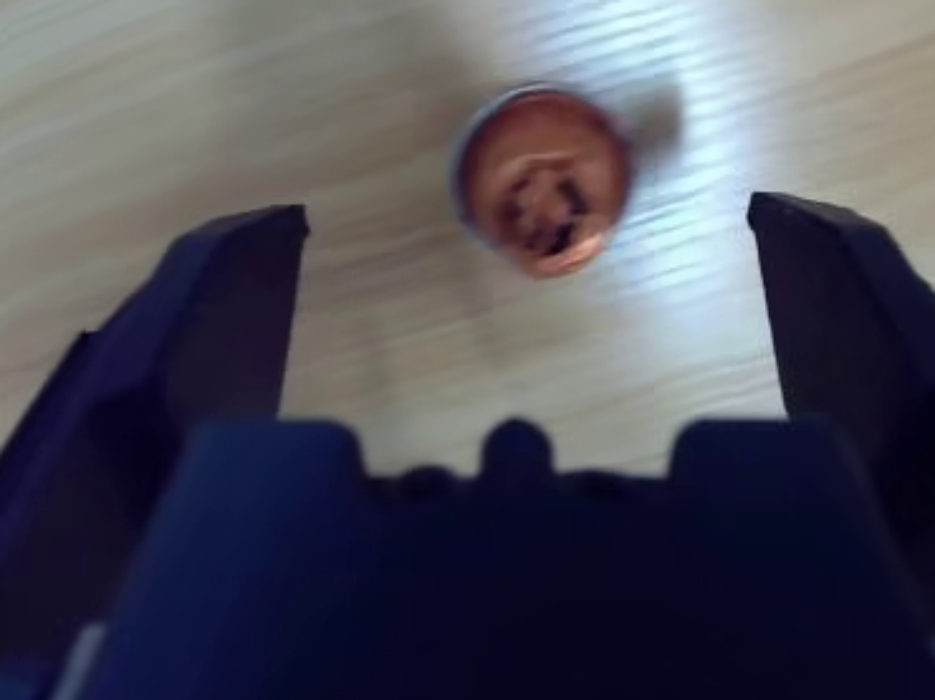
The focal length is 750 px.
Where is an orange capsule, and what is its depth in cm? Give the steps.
Pixel: (547, 160)
Edges: (473, 119), (612, 229)
Size in the image = sqrt((612 - 473)^2 + (229 - 119)^2) = 177 px
Real size: about 3.4 cm
Distance from the camera = focal length * real size / size in the image = 750 * 3.4 / 177 = 14.4 cm
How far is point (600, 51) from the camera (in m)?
0.147
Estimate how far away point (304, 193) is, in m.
0.155
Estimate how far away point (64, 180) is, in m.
0.152
